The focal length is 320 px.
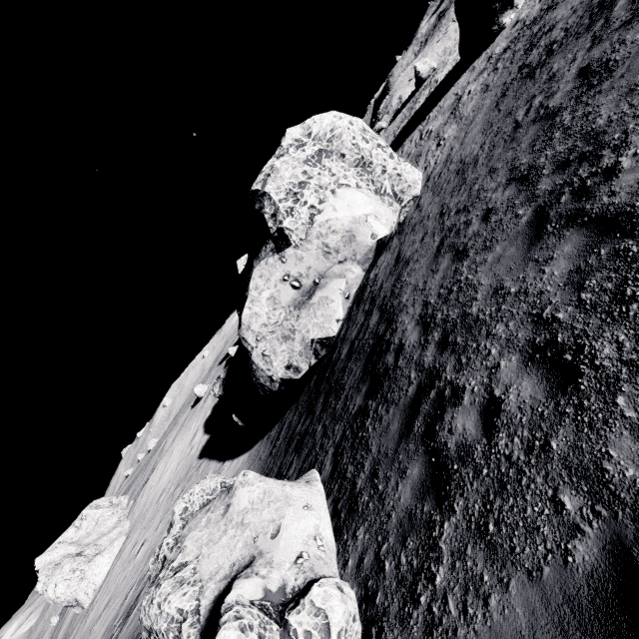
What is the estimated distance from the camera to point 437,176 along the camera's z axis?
50.8 ft

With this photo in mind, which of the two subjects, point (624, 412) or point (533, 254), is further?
point (533, 254)

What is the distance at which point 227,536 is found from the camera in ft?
19.4

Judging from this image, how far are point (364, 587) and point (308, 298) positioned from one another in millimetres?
12096

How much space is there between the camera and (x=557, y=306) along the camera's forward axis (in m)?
4.31

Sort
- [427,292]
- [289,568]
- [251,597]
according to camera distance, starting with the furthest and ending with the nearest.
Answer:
1. [427,292]
2. [289,568]
3. [251,597]

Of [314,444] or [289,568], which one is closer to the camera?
[289,568]

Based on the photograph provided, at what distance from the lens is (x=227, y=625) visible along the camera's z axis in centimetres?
345

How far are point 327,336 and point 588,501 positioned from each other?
1207 cm

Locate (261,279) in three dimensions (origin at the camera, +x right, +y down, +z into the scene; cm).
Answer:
(-290, -201, 1588)

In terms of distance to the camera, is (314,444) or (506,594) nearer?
(506,594)

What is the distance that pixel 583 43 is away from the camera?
29.1ft

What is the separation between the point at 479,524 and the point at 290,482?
13.4ft

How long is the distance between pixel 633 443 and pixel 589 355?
3.59 ft

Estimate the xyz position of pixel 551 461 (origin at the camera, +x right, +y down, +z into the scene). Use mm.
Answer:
(2327, 1426, 3203)

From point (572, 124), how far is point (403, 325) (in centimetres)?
576

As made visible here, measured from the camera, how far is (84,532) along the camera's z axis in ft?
148

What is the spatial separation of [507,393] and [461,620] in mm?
2501

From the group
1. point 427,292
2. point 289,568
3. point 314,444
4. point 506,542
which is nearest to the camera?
point 506,542

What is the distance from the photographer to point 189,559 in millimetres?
5848

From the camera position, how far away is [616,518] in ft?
8.16

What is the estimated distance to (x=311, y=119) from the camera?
51.4 feet

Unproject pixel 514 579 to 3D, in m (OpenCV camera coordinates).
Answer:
(1.77, 2.35, 2.89)
